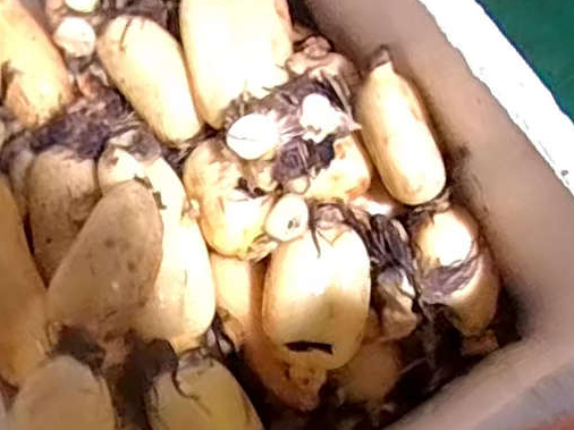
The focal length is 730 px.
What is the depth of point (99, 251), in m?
0.46
